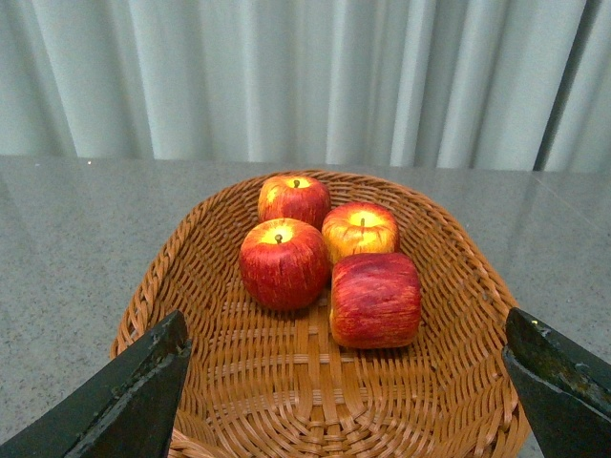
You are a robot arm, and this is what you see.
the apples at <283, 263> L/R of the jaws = Left.
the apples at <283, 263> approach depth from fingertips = 15.0 cm.
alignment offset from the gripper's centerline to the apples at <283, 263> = Left 2.4 cm and down 8.6 cm.
